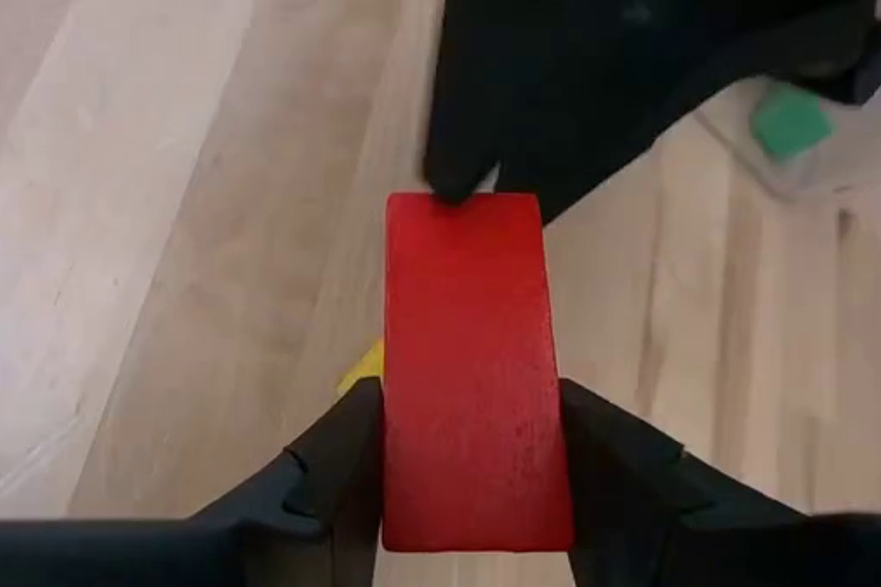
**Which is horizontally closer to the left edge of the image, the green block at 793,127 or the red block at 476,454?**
The red block.

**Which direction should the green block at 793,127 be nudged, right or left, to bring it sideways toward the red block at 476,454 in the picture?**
Left.

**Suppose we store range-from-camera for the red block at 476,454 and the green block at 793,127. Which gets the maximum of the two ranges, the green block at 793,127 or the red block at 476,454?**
The green block.

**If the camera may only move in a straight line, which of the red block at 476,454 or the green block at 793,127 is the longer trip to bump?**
The green block.

